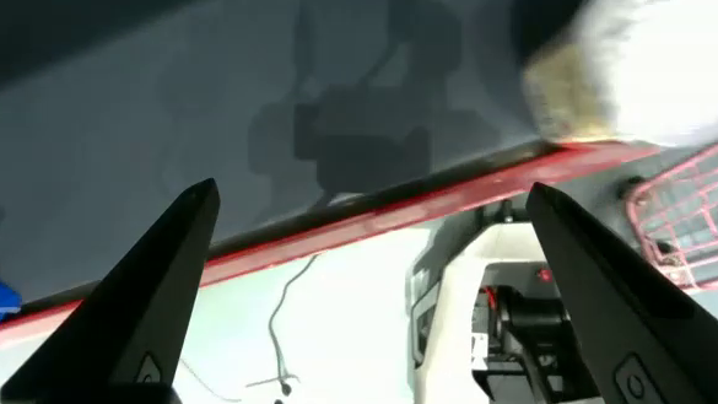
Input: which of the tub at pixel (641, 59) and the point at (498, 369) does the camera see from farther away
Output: The farther one is the point at (498, 369).
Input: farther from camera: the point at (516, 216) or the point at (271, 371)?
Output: The point at (271, 371) is the more distant one.
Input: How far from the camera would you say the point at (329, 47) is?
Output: 22.6cm.
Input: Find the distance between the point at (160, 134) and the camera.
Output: That's 24.1cm.
